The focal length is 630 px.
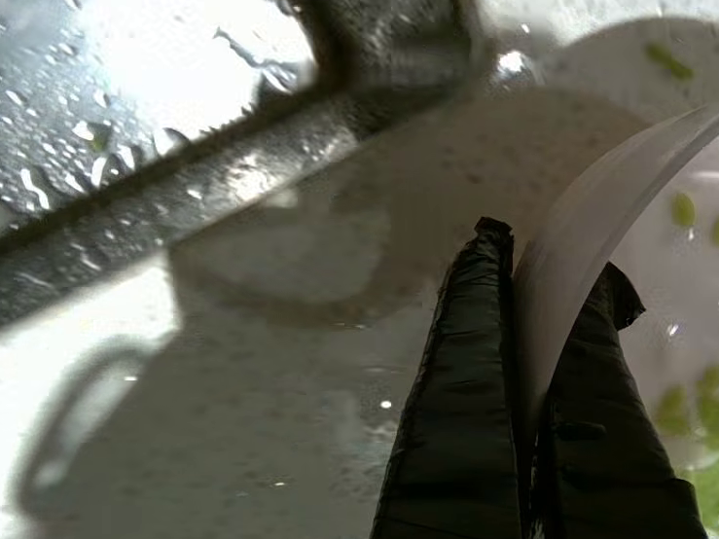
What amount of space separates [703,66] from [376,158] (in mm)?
105

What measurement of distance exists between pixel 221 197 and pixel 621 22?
4.77 inches

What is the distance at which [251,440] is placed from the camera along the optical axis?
18.8cm

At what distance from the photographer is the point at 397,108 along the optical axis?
0.572ft

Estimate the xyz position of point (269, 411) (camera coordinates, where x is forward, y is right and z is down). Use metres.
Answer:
(0.187, -0.025, 0.041)

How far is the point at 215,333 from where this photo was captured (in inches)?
7.02

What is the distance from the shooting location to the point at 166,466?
18.5 cm

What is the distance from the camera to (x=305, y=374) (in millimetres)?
186

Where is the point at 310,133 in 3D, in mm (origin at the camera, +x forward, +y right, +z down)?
(174, -12, -36)

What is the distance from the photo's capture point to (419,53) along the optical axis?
0.172m

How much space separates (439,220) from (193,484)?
10.3 cm

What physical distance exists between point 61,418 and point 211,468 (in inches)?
1.60

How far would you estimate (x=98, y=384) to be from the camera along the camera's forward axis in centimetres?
17.7

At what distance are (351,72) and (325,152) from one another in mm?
22

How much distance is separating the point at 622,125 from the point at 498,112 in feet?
0.131

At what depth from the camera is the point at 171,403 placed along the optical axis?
18.1 centimetres

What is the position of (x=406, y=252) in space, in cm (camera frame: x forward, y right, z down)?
(18.2, 1.4, -0.5)

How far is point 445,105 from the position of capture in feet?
0.576
